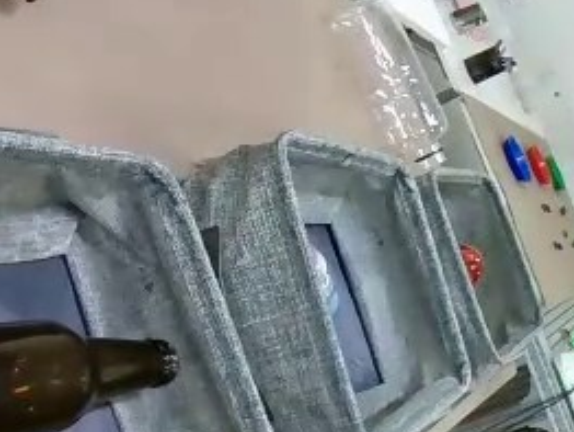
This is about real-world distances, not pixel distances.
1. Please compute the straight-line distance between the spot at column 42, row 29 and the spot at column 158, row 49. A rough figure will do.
14 cm
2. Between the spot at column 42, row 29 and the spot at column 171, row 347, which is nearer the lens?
the spot at column 171, row 347
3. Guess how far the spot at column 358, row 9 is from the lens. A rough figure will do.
116 cm
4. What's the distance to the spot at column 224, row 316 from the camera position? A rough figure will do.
44 cm
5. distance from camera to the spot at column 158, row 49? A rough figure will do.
65 cm
